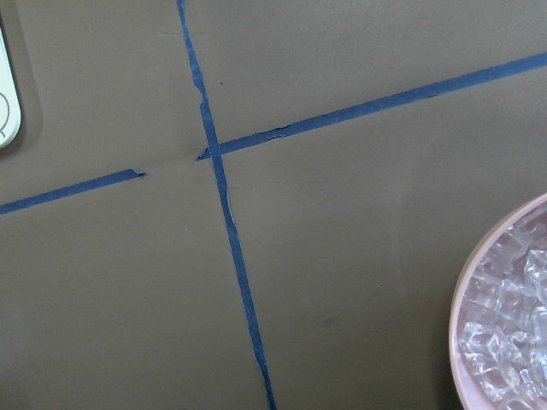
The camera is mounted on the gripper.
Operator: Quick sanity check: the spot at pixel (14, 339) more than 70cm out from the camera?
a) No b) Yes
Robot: a
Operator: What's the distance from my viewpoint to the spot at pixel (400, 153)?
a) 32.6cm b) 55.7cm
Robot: a
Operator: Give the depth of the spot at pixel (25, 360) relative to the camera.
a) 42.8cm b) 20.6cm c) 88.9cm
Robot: a
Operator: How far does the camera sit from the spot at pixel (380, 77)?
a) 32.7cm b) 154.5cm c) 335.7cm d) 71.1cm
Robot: a
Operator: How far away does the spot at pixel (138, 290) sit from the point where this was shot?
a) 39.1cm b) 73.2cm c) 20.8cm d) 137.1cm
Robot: a
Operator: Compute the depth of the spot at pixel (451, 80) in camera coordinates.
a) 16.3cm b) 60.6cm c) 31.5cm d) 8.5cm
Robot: c
